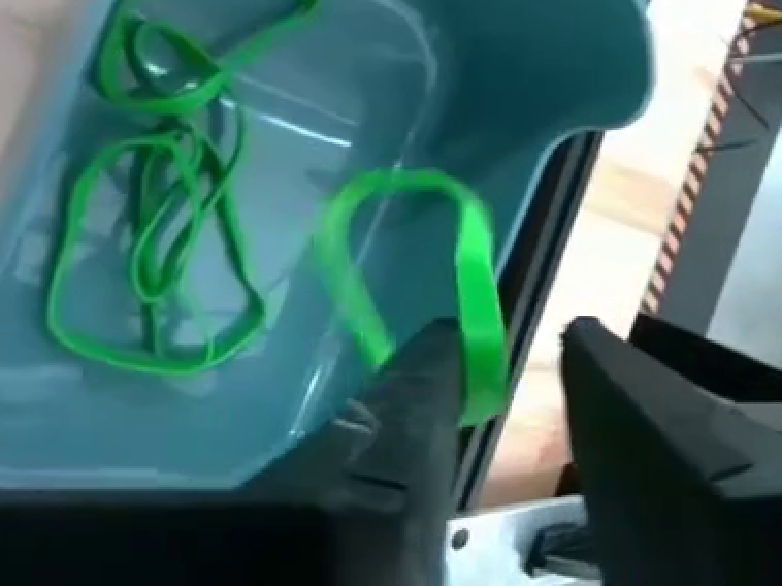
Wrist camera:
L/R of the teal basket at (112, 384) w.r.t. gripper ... Left.
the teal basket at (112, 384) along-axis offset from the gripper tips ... 3 in.
